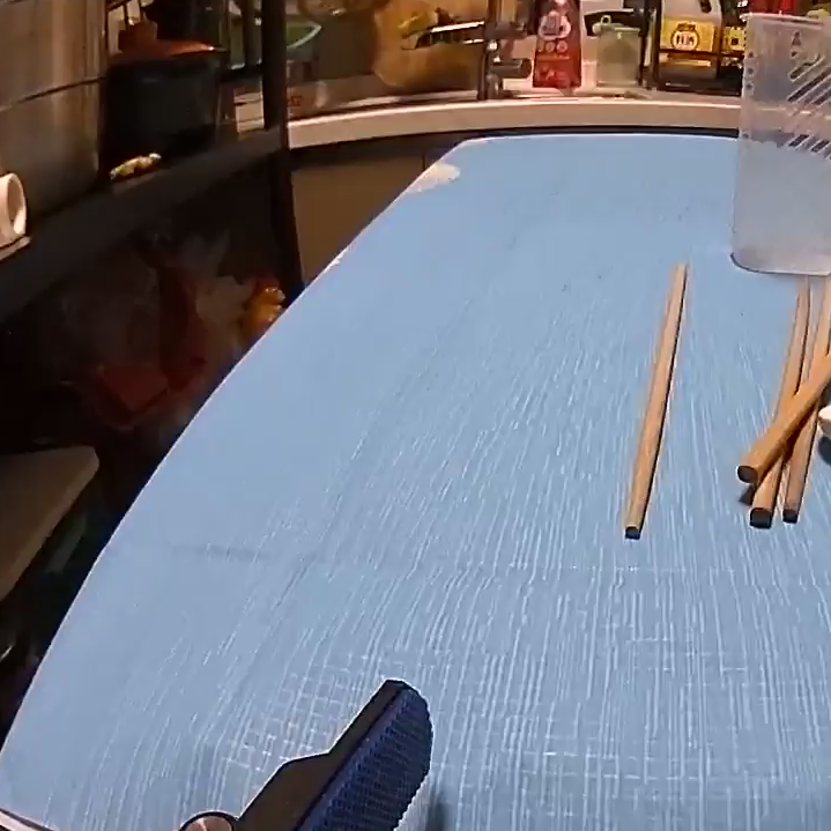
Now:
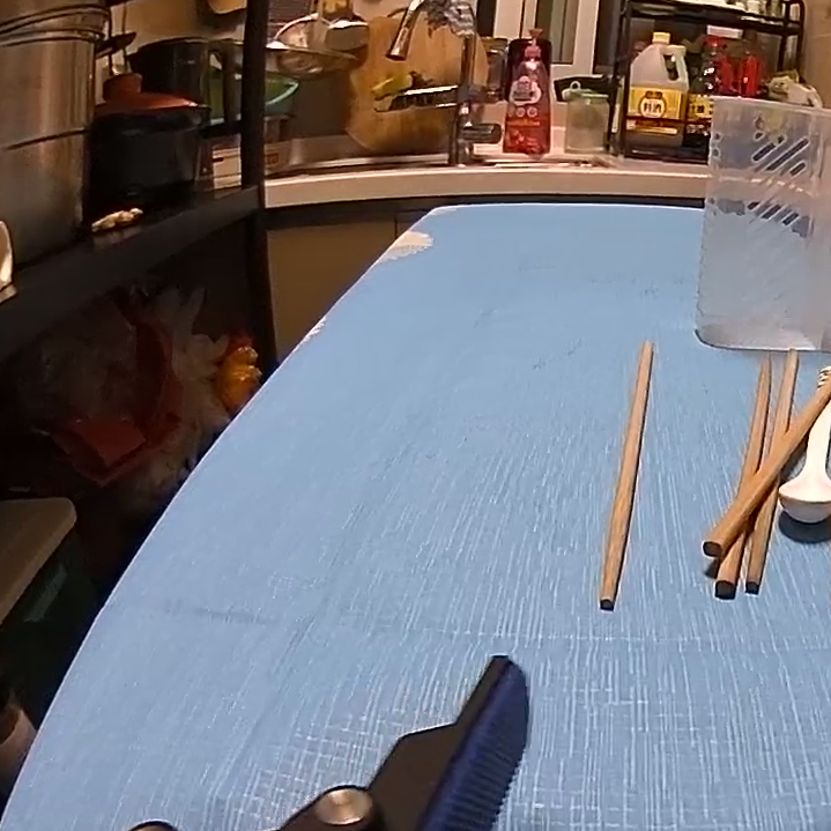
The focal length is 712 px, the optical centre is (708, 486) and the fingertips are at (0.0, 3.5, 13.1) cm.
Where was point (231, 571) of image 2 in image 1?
[231, 509]
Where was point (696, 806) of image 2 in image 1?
[724, 756]
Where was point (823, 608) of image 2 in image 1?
out of view
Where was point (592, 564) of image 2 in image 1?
[618, 491]
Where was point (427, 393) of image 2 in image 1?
[451, 320]
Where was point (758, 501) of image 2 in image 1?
[797, 424]
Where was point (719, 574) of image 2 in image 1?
[754, 501]
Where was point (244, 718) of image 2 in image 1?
[237, 661]
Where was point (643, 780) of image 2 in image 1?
[666, 727]
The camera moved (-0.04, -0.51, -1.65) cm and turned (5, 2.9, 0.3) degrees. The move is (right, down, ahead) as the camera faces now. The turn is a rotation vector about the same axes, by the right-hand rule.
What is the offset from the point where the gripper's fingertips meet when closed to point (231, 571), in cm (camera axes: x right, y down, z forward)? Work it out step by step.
Same point in image 1: (231, 509)
Lens distortion: too large to triangulate
Depth by eye: about 19.5 cm
Right of the camera: about -15.7 cm
Down from the camera: about 2.8 cm
Offset = (right, down, depth) - fingertips = (-15.7, 2.8, 19.5) - (0.0, 3.5, 13.1) = (-15.7, -0.7, 6.4) cm
Would closing now pinch that exact spot? no
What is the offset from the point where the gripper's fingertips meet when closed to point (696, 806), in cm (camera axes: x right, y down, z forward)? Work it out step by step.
Same point in image 1: (724, 756)
Lens distortion: too large to triangulate
Depth by eye: about 14.7 cm
Right of the camera: about -0.3 cm
Down from the camera: about 7.1 cm
Offset = (right, down, depth) - fingertips = (-0.3, 7.1, 14.7) - (0.0, 3.5, 13.1) = (-0.3, 3.6, 1.6) cm
Would closing now pinch that exact spot? no
